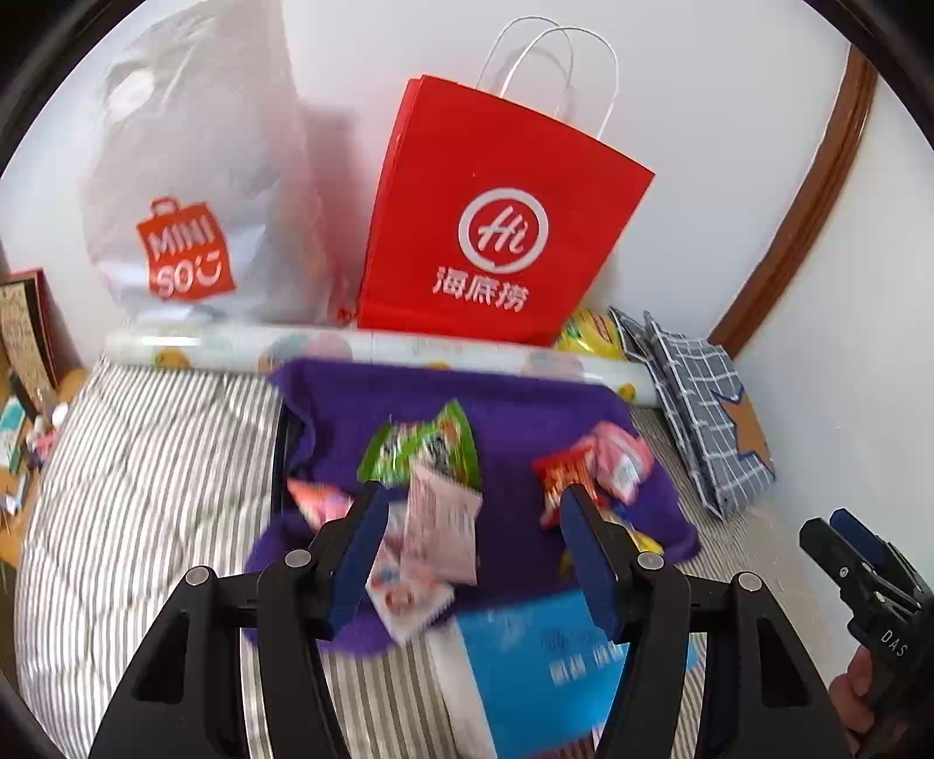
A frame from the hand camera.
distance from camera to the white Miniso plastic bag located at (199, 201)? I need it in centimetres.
The depth is 17 cm.
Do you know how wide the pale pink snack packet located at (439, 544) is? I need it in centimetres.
The pale pink snack packet located at (439, 544): about 4 cm.
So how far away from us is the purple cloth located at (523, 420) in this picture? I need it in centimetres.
Looks like 35 cm.
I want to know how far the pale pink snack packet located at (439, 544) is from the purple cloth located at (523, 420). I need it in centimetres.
Best guess: 18 cm.
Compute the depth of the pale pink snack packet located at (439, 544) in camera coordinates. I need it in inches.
8 in.
